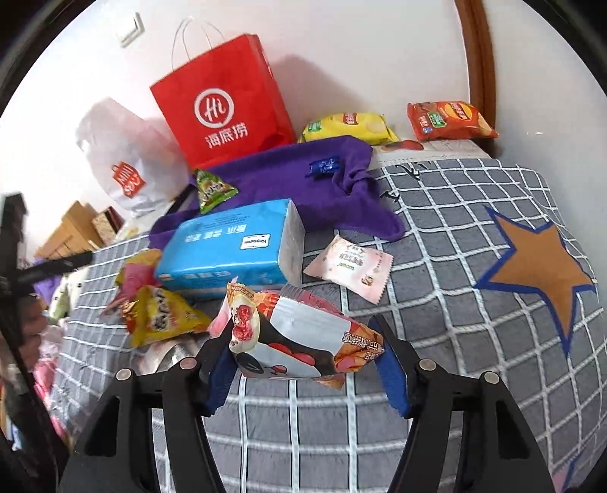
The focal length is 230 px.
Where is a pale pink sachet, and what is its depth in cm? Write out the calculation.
Location: (349, 266)
Edge pixels: (341, 286), (359, 246)
Size in pixels = √((359 - 341)² + (286 - 246)²) = 44 px
Real size ≈ 4.0 cm
Depth = focal length · real size / size in pixels = 230 · 4.0 / 44 = 20.9 cm
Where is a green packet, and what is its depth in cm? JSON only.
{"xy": [213, 190], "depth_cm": 36.9}
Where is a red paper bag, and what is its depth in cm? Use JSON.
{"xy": [224, 99], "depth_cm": 33.5}
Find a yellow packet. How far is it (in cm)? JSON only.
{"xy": [163, 315], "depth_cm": 18.2}
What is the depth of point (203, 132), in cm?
38.8
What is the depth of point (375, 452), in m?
0.114
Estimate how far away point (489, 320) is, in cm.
14.6
